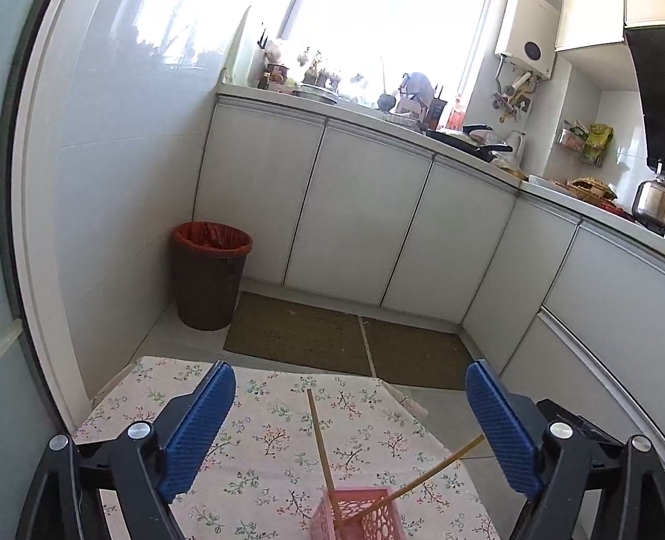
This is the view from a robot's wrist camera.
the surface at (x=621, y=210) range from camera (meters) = 0.849
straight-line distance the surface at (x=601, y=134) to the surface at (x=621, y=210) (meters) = 0.613
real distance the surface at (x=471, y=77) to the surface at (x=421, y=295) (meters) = 1.272
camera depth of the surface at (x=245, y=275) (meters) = 1.234
